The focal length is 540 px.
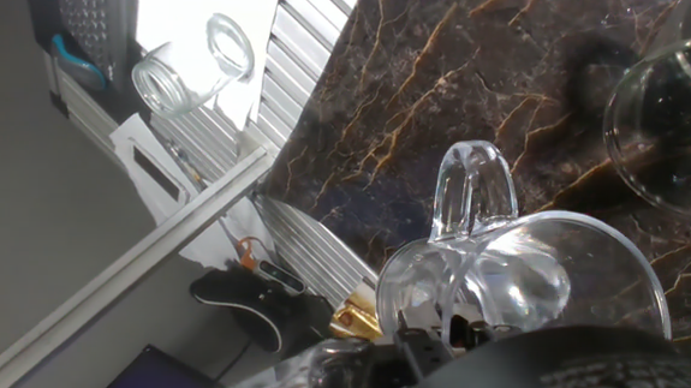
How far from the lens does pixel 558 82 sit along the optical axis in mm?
356

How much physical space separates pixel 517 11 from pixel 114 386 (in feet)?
3.023

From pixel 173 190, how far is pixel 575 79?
2.419 ft

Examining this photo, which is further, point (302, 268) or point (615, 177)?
point (302, 268)

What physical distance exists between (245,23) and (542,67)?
0.295 m

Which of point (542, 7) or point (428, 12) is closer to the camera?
point (542, 7)

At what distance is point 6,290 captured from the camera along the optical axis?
106.1 centimetres

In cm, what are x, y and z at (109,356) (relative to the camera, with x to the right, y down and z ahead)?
(-44.5, 30.7, 103.1)

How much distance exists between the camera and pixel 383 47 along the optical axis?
431 mm

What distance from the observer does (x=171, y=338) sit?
1.074 metres

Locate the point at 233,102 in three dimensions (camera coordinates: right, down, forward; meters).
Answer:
(-0.129, -0.106, 0.630)

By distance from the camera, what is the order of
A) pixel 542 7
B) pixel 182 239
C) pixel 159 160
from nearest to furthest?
pixel 542 7
pixel 182 239
pixel 159 160

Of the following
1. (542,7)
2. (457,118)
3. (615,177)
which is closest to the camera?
(542,7)

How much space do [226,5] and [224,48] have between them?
5.4cm

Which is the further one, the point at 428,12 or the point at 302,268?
the point at 302,268

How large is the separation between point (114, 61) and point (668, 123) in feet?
2.047

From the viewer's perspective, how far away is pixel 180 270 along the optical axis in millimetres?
1125

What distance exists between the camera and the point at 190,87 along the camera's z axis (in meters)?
0.536

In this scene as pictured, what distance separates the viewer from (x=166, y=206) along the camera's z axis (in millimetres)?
1010

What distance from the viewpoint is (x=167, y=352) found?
3.471 feet

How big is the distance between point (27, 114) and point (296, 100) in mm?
896

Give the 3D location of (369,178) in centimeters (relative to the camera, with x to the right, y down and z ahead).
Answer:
(2.4, -1.6, 55.1)

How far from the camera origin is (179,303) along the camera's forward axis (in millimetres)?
1104
